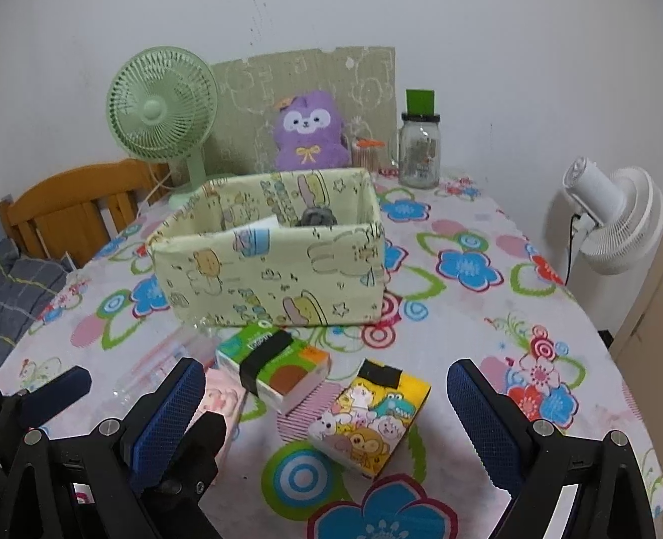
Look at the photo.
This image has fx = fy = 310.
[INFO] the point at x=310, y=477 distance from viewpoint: 160 mm.
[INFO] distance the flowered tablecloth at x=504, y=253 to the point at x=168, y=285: 380 mm.
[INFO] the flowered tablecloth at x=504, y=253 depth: 353 mm.
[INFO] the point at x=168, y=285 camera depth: 242 mm.
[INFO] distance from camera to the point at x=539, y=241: 739 mm.
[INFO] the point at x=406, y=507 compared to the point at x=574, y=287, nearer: The point at x=406, y=507.
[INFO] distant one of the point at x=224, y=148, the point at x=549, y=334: The point at x=224, y=148.
